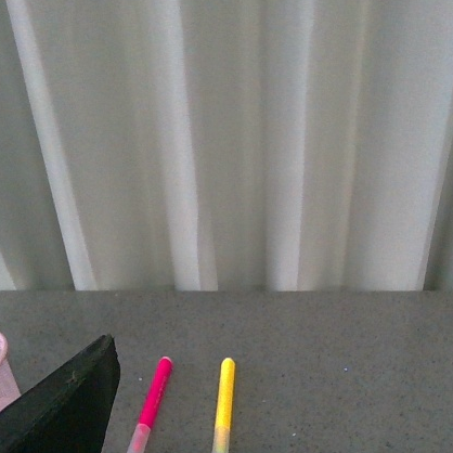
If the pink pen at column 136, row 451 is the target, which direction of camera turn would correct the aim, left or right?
left
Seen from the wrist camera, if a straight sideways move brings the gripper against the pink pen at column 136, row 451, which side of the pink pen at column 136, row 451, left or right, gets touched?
right
